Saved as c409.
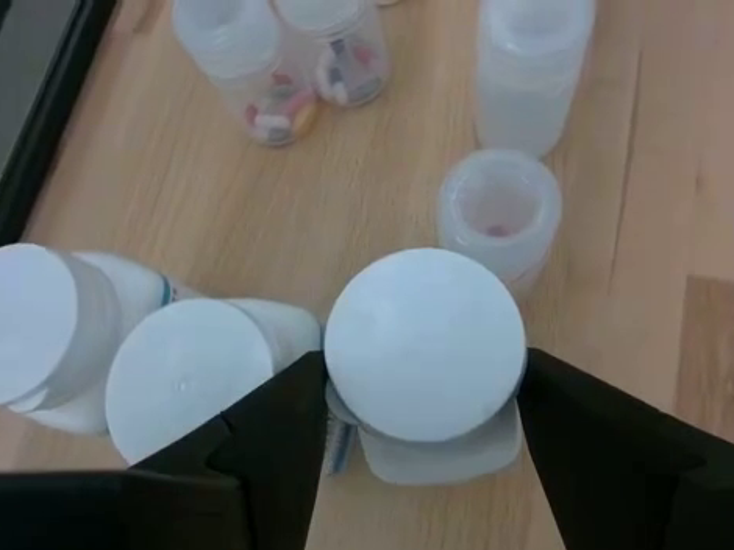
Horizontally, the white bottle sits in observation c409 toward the right.
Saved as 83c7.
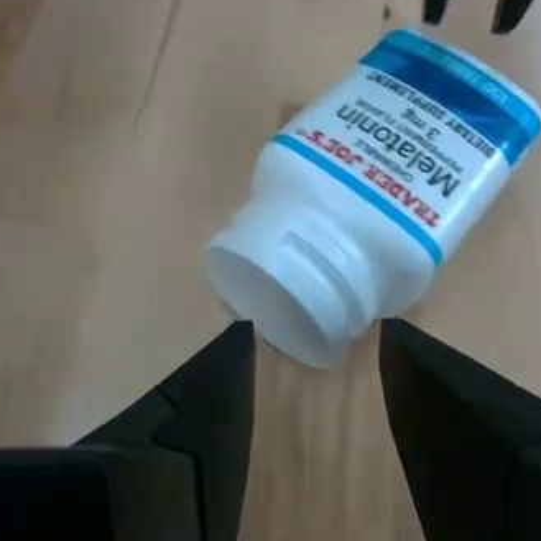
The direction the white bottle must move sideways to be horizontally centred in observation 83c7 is left.
